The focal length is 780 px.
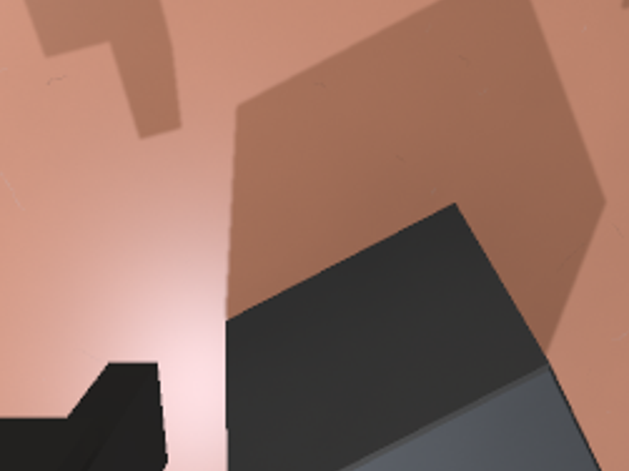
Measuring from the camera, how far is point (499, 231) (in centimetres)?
19.0

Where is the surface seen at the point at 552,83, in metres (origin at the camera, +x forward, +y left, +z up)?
(0.172, -0.055, 0.035)

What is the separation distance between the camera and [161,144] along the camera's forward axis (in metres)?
0.170

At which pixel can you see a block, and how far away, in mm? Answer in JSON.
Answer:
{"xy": [407, 399], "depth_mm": 142}

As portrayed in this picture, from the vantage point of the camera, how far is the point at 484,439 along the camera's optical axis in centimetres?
13.7

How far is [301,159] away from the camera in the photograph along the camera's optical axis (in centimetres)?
17.5

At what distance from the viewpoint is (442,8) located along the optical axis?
161 millimetres

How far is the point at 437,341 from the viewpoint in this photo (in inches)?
5.88

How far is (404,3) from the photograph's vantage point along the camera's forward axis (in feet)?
0.525

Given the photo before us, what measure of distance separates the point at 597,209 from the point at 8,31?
0.138 metres

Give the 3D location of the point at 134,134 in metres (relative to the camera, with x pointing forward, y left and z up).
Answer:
(0.168, 0.037, 0.022)

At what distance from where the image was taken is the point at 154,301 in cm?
18.9
